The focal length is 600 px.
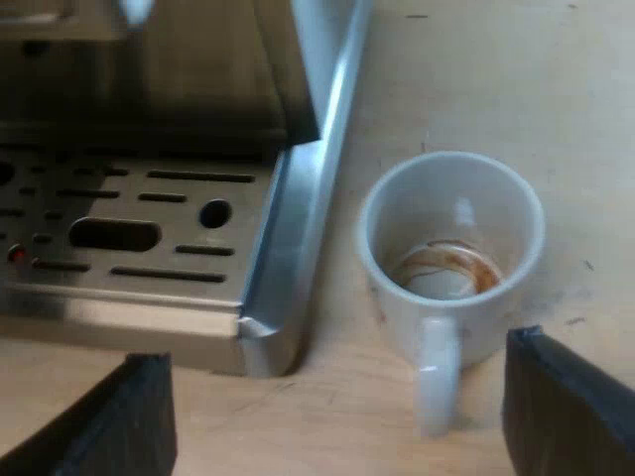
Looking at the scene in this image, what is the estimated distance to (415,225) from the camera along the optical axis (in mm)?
332

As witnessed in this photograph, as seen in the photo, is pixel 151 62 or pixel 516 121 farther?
pixel 516 121

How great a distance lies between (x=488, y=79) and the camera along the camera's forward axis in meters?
0.43

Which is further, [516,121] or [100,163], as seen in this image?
[516,121]

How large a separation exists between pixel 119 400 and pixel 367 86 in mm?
390

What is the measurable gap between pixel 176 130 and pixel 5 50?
0.328 ft

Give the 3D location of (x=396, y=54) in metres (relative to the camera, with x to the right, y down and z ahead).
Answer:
(0.053, -0.147, 0.458)

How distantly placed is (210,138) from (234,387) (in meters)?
0.15

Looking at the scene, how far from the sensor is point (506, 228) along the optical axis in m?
0.30

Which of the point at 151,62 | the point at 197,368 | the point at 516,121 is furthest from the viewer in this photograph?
the point at 516,121

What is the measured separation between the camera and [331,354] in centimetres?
35.1

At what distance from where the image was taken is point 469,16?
467 mm

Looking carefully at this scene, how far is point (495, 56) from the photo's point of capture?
1.456ft

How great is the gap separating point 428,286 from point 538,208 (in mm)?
104

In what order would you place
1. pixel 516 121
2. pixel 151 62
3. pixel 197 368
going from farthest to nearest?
pixel 516 121 → pixel 197 368 → pixel 151 62

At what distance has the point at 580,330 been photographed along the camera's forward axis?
337 mm

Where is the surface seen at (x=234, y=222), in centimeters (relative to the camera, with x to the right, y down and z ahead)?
(-5.1, -1.5, 33.5)

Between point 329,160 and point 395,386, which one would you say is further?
point 329,160

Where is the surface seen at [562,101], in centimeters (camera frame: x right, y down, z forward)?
(16.0, -10.1, 41.6)

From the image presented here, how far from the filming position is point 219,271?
1.054 feet

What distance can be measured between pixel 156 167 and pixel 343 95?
0.13 metres

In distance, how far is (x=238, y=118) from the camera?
35.4 centimetres

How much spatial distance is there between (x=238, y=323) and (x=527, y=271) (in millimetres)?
142
